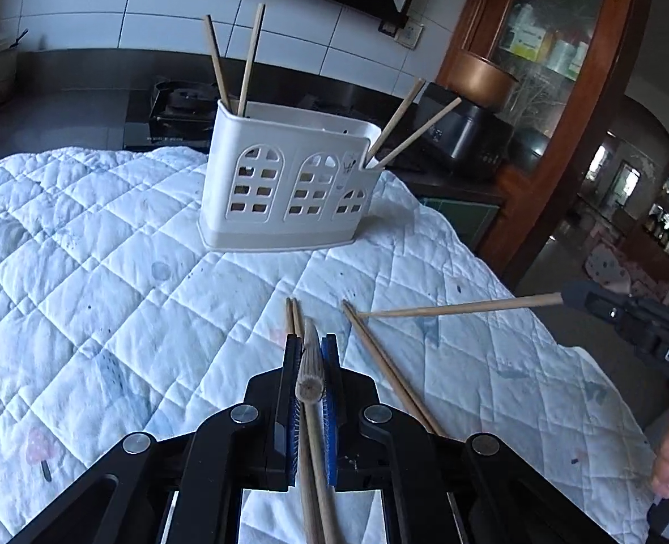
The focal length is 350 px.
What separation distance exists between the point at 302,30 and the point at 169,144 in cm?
67.1

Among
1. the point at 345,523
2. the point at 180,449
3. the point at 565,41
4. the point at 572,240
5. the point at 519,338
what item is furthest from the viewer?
the point at 572,240

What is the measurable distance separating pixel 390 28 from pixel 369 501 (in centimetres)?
131.3

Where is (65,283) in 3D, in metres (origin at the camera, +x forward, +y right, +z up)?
(0.239, -0.234, -0.013)

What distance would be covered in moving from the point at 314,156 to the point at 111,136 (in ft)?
1.500

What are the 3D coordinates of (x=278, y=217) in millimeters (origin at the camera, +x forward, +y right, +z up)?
(353, -57, 56)

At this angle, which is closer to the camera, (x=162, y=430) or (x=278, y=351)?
(x=162, y=430)

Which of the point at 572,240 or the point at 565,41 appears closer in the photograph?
the point at 565,41

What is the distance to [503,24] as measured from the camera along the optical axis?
3.220ft

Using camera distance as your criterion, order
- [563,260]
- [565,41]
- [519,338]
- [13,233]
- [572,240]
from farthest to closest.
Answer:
[572,240], [563,260], [565,41], [519,338], [13,233]

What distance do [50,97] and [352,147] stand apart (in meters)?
0.835

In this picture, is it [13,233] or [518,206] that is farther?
[518,206]

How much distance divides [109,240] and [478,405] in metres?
0.400

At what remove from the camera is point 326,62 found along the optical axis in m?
1.021

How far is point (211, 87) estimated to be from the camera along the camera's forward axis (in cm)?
75.3

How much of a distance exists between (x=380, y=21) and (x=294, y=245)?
1.043 metres

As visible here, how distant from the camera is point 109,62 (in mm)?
674

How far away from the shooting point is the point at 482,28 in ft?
3.408

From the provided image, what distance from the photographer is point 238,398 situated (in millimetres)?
230

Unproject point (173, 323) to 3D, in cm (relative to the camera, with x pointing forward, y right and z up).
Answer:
(25.8, -12.9, -4.3)

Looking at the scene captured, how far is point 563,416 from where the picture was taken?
316mm

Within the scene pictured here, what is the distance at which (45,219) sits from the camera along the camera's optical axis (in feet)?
0.917

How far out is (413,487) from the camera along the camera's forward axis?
0.175 ft
